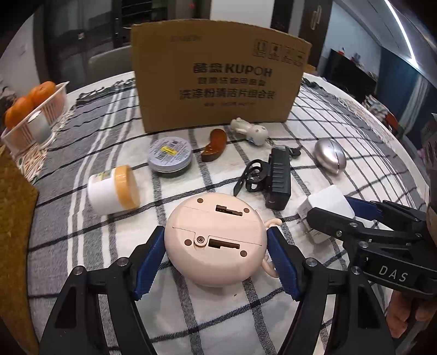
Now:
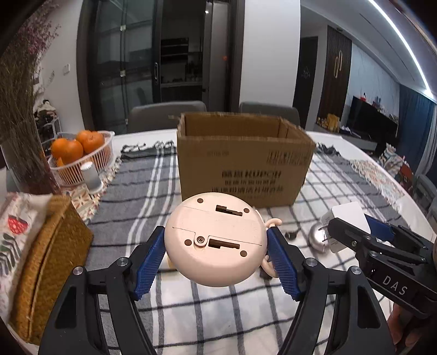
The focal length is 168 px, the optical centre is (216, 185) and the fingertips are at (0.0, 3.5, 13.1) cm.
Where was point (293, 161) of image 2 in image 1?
[285, 59]
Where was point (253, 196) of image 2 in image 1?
[238, 102]
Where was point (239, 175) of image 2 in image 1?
[218, 70]
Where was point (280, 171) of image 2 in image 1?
[270, 69]
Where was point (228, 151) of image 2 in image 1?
[200, 36]
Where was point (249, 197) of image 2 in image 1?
[232, 102]
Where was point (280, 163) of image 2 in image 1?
[269, 58]
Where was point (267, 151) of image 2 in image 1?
[252, 39]
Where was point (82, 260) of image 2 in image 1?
[26, 227]
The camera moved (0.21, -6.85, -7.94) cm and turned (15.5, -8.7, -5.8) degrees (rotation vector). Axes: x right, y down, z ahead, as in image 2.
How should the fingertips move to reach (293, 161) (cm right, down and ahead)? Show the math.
Match in image 1: (285, 59)
Lens distortion: too large to triangulate
Depth ≈ 25.7 cm
Right of the camera ≈ 12.7 cm
Down from the camera ≈ -4.0 cm
From the fingertips = (right, down, depth) − fingertips = (12.7, -4.0, 25.7) − (0.0, 3.5, 13.1) = (12.7, -7.5, 12.6) cm
Would the fingertips close on that exact spot? no
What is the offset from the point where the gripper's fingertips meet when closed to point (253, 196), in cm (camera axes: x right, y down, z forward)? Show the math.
Match in image 1: (238, 102)
Lens distortion: too large to triangulate
Depth ≈ 30.1 cm
Right of the camera ≈ 6.8 cm
Down from the camera ≈ 2.0 cm
From the fingertips = (right, down, depth) − fingertips = (6.8, 2.0, 30.1) − (0.0, 3.5, 13.1) = (6.8, -1.5, 17.0) cm
Would the fingertips close on that exact spot? no
